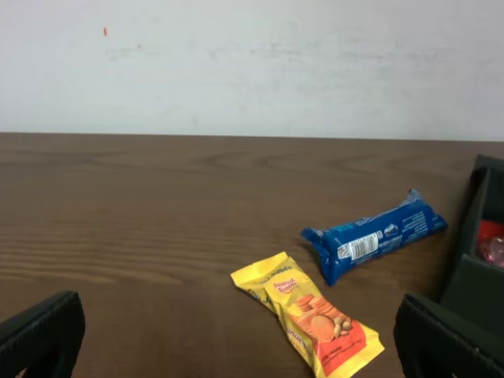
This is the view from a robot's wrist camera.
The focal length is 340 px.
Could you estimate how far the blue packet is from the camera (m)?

0.320m.

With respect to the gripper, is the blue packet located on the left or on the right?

Right.

